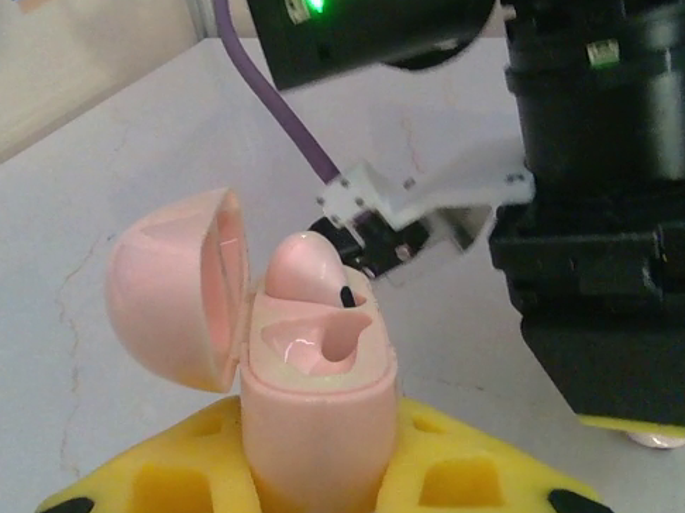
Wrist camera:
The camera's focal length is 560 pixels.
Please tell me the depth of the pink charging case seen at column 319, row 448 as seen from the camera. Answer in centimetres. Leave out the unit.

6.5

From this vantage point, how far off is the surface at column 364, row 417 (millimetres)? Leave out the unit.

66

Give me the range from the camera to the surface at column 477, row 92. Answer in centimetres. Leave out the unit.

49.3

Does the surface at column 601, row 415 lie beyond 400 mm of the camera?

no

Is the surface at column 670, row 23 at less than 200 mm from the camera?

yes

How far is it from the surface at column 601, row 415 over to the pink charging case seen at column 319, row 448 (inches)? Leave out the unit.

5.9

